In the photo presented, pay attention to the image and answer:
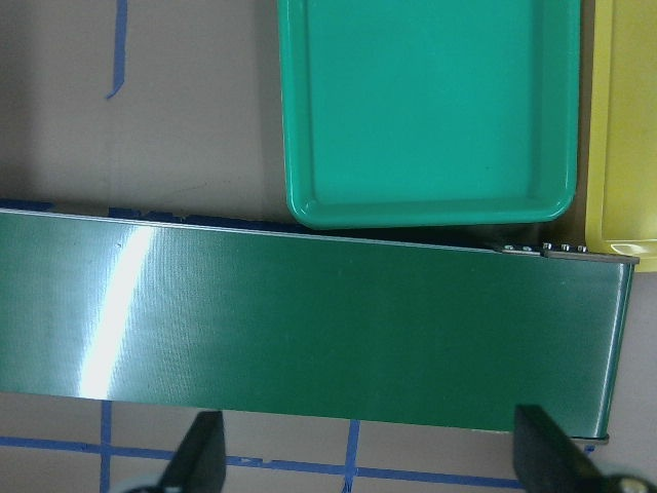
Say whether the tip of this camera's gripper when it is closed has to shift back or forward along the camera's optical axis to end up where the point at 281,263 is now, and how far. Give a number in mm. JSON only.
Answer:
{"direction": "forward", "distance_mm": 221}

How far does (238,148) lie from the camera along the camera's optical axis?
43.6 cm

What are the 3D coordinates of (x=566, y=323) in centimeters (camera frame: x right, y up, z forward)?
(19.1, -6.2, 38.8)

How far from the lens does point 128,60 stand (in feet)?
1.40

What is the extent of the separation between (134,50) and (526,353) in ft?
1.40

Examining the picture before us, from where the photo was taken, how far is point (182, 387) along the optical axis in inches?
15.61

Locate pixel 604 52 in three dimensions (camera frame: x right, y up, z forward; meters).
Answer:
(0.228, 0.162, 0.397)

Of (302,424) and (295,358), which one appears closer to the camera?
(295,358)

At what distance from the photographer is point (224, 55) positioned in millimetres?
426

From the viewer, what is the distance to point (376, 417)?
400 mm

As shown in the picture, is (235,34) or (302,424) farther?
(302,424)

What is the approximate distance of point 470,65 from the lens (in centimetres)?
42.2

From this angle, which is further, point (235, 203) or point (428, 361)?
point (235, 203)

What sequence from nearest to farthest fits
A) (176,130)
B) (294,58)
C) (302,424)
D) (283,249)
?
(283,249), (294,58), (176,130), (302,424)

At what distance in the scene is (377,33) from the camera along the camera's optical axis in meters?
0.42

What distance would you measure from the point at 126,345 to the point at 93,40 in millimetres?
271

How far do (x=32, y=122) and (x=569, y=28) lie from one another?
47.8 centimetres

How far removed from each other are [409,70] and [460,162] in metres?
0.09

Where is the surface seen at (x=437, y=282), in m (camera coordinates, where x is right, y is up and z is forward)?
(0.086, -0.029, 0.383)

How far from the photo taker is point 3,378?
396 millimetres

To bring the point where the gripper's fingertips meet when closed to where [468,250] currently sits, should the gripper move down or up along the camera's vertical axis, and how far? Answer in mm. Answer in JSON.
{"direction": "up", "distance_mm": 55}

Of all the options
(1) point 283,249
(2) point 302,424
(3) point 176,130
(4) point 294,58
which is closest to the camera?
(1) point 283,249

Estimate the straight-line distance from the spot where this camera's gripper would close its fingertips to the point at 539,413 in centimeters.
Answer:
5.4

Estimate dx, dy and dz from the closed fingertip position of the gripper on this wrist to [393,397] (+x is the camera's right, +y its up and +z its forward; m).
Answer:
(0.041, -0.068, 0.238)

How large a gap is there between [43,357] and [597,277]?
0.46 meters

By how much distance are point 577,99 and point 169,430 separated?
48.6 centimetres

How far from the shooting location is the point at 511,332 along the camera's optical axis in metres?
0.39
